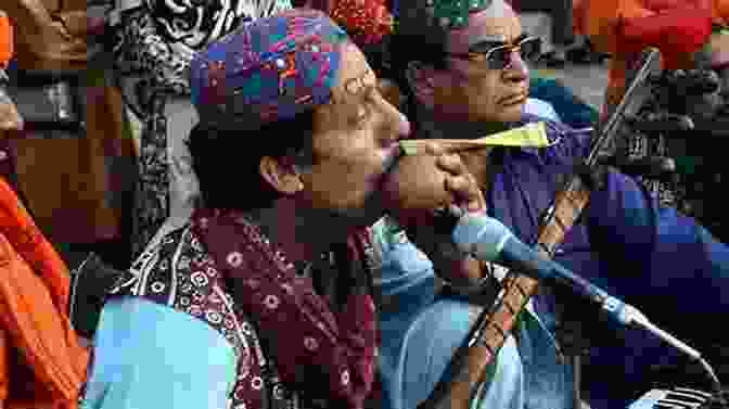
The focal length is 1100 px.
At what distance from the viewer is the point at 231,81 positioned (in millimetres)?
2027

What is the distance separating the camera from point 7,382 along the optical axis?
278 centimetres

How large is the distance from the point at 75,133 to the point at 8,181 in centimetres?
40

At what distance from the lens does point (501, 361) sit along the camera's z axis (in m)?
2.26

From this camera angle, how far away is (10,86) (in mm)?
4324

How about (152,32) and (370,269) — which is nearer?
(370,269)

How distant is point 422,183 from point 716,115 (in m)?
2.23

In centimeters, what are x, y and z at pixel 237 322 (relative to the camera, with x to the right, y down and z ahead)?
(-23, 21, 199)

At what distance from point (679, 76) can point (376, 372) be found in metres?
0.96

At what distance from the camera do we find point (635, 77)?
2.36 metres

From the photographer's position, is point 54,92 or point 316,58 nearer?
point 316,58

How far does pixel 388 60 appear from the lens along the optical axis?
344cm

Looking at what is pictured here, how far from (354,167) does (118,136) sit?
2.86 metres

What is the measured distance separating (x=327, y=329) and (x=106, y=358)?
42 cm

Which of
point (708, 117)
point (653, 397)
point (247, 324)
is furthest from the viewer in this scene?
point (708, 117)

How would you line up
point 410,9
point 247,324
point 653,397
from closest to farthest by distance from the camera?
point 247,324, point 653,397, point 410,9

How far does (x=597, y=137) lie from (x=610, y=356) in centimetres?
103

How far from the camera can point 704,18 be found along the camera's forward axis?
13.1 feet

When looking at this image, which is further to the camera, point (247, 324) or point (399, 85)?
point (399, 85)

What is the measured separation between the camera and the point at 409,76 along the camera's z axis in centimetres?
333

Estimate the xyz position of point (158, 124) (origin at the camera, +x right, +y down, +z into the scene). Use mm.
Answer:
(-709, -277, 3783)

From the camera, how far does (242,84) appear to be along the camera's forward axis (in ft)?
6.64

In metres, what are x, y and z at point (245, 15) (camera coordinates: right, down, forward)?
(-0.38, -0.61, 3.55)
